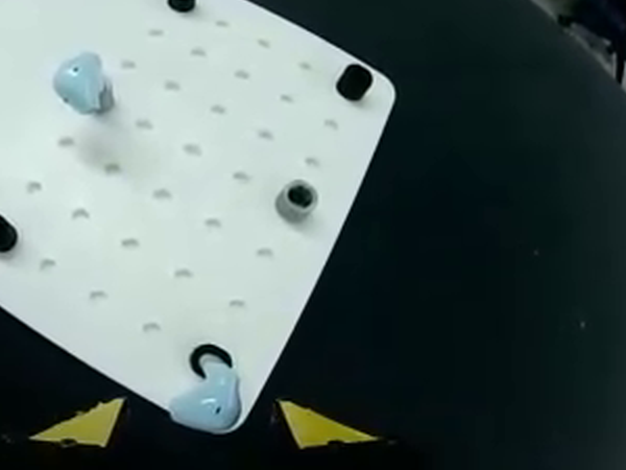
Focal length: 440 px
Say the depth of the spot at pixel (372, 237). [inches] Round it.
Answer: ~7 in
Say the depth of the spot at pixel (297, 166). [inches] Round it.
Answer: ~6 in
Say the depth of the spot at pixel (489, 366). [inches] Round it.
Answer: ~7 in
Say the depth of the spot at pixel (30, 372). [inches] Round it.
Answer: ~5 in
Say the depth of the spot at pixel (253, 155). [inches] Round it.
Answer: ~6 in
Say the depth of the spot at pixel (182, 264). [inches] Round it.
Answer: ~5 in
